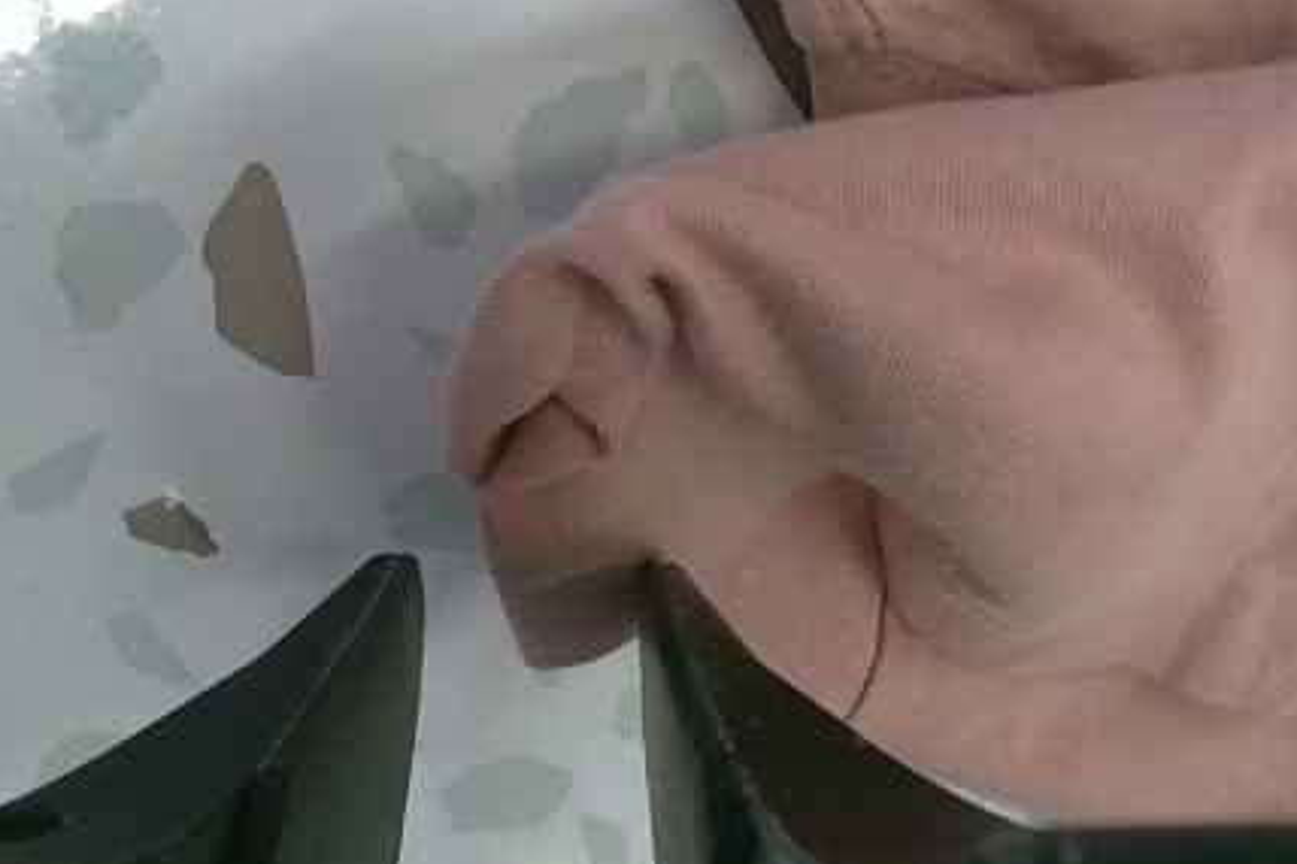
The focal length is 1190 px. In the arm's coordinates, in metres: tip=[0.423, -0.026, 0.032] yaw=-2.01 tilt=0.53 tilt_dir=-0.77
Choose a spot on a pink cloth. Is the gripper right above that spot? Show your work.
Pink cloth: at (1089, 428)
Going straight down, the gripper lands at: (527, 580)
Gap right in the picture ~ 0.054 m
Gap up in the picture ~ 0.030 m
Picture right, in the arm's axes = (cos(yaw), sin(yaw)) = (cos(-2.01), sin(-2.01)) = (-0.425, -0.905)
Picture up, in the arm's axes = (-sin(yaw), cos(yaw)) = (0.905, -0.425)
Move = gap right * picture right + gap up * picture up = 0.054 * (-0.425, -0.905) + 0.030 * (0.905, -0.425) = (0.004, -0.062) m
Goal = tip + move = (0.423, -0.026) + (0.004, -0.062) = (0.427, -0.088) m
Distance to move = sqrt(0.004**2 + (-0.062)**2) = 0.062 m
Lined up (within 0.02 m)? 0.062 >= 0.02, so no
